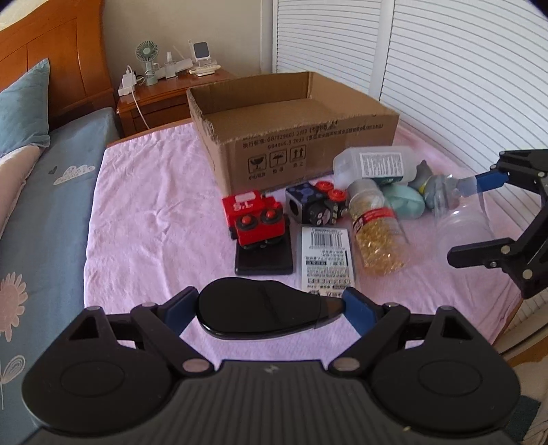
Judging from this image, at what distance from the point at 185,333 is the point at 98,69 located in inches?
42.81

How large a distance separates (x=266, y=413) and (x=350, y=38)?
3.222ft

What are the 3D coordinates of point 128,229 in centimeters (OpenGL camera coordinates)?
(-16.1, 0.0, -25.7)

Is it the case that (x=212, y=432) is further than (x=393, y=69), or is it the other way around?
(x=393, y=69)

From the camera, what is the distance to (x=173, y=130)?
16.14 inches

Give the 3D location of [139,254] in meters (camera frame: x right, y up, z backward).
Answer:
(-0.134, -0.025, -0.235)

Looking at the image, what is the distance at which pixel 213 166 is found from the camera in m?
0.285

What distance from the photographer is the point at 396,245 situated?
191mm

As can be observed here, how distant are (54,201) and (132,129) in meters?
0.484

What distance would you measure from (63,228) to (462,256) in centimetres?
57.9

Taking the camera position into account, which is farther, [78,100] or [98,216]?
[78,100]

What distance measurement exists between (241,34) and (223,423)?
145.8 centimetres

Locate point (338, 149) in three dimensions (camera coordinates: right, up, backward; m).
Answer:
(0.082, 0.098, -0.292)

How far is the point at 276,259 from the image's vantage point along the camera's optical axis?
223 millimetres

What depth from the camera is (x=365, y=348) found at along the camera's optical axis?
6.6 cm

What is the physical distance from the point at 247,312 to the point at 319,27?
3.558 ft

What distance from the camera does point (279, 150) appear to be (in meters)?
0.258

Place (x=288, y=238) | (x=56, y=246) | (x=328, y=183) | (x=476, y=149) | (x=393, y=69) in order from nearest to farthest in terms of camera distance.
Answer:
(x=288, y=238), (x=328, y=183), (x=56, y=246), (x=476, y=149), (x=393, y=69)

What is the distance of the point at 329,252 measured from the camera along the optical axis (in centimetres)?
22.5

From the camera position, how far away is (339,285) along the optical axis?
7.96 inches

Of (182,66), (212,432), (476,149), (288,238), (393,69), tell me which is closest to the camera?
(212,432)

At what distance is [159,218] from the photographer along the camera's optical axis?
26.8cm

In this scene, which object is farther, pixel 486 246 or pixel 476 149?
pixel 476 149
